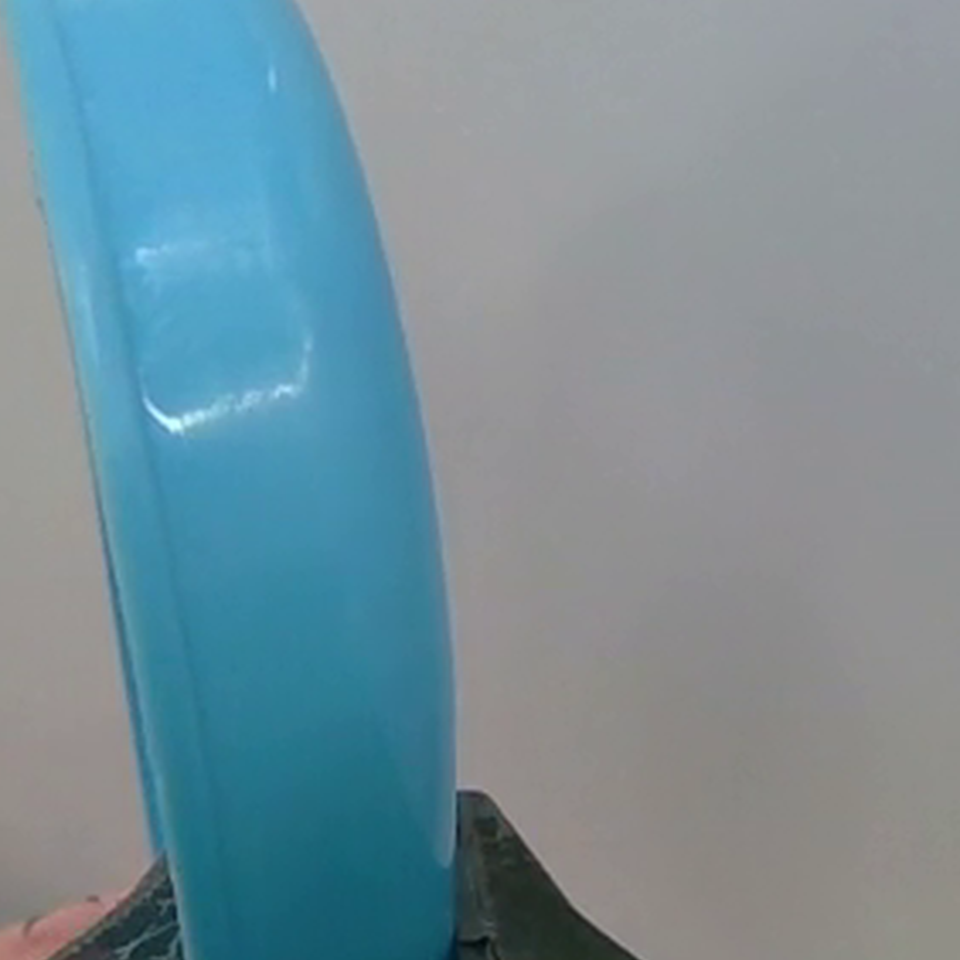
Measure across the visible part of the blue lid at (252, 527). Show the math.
Physical size ≈ 2.0 cm
Edges: (107, 554), (429, 496)
Apparent size = √((429 - 107)² + (554 - 496)²) = 327 px
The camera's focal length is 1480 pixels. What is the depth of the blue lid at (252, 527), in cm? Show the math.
Depth = focal length · physical size / apparent size = 1480 · 2.0 / 327 = 9.1 cm
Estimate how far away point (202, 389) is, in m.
0.086
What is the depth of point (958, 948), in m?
0.592
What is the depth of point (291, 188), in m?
0.089
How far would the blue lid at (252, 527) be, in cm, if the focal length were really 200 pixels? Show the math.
Depth = focal length · physical size / apparent size = 200 · 2.0 / 327 = 1.2 cm
